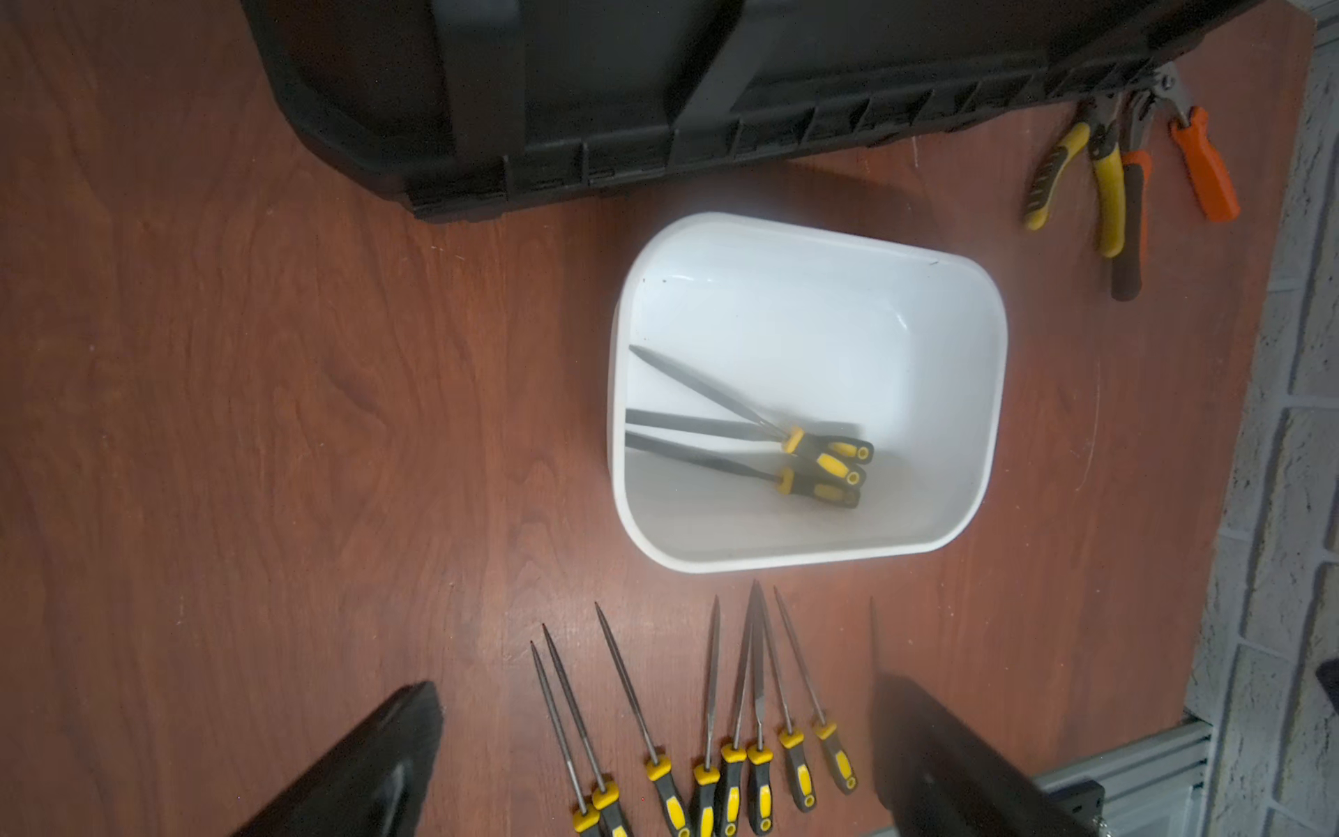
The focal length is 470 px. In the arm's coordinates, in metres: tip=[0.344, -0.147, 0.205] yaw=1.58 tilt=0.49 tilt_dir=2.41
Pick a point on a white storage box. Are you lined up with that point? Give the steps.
White storage box: pixel (956, 363)
Going straight down, the gripper lands at: (550, 485)
Offset right in the picture ≈ 0.260 m
Offset up in the picture ≈ 0.065 m
Picture right, in the arm's axes = (cos(yaw), sin(yaw)) = (cos(1.58), sin(1.58)) = (-0.009, 1.000)
Picture up, in the arm's axes = (-sin(yaw), cos(yaw)) = (-1.000, -0.009)
Move = offset right × picture right + offset up × picture up = 0.260 × (-0.009, 1.000) + 0.065 × (-1.000, -0.009) = (-0.067, 0.259) m
New position = tip + move = (0.344, -0.147) + (-0.067, 0.259) = (0.277, 0.112) m
Length of the move = √((-0.067)² + 0.259²) = 0.268 m
Lined up (within 0.02 m)? 0.268 ≥ 0.02, so no
